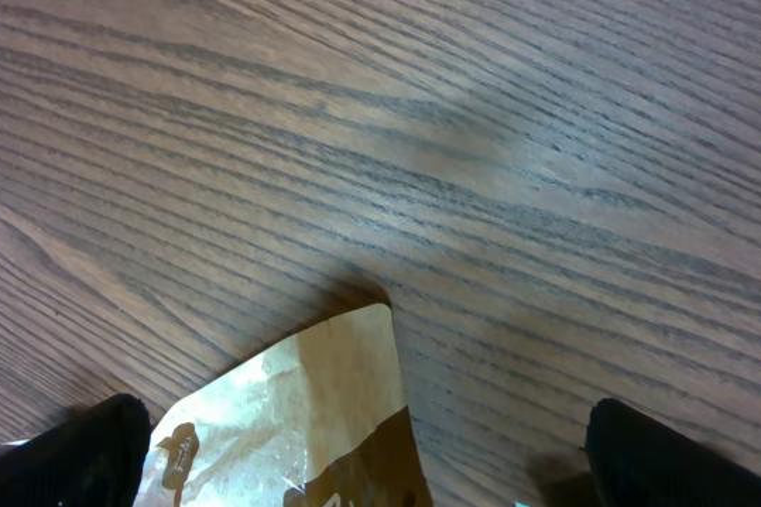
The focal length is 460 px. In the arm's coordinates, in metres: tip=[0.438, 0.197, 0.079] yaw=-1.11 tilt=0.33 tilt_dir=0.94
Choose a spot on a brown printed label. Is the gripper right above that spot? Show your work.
Brown printed label: at (372, 479)
Spot straight below the gripper: (405, 314)
Offset right in the picture ≈ -0.008 m
Offset up in the picture ≈ -0.050 m
Picture right, in the arm's axes = (cos(yaw), sin(yaw)) = (cos(-1.11), sin(-1.11)) = (0.445, -0.896)
Picture up, in the arm's axes = (-sin(yaw), cos(yaw)) = (0.896, 0.445)
Move = offset right · picture right + offset up · picture up = -0.008 · (0.445, -0.896) + (-0.050) · (0.896, 0.445) = (-0.048, -0.015) m
Goal = tip + move = (0.438, 0.197) + (-0.048, -0.015) = (0.390, 0.182) m
Distance to move = √((-0.048)² + (-0.015)²) = 0.050 m
Lined up (within 0.02 m)? 0.050 ≥ 0.02, so no
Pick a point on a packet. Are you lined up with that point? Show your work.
Packet: at (287, 438)
Spot straight below the gripper: (405, 314)
Offset right in the picture ≈ -0.033 m
Offset up in the picture ≈ -0.030 m
Picture right, in the arm's axes = (cos(yaw), sin(yaw)) = (cos(-1.11), sin(-1.11)) = (0.445, -0.896)
Picture up, in the arm's axes = (-sin(yaw), cos(yaw)) = (0.896, 0.445)
Move = offset right · picture right + offset up · picture up = -0.033 · (0.445, -0.896) + (-0.030) · (0.896, 0.445) = (-0.042, 0.016) m
Goal = tip + move = (0.438, 0.197) + (-0.042, 0.016) = (0.396, 0.213) m
Distance to move = √((-0.042)² + 0.016²) = 0.045 m
Lined up (within 0.02 m)? 0.045 ≥ 0.02, so no
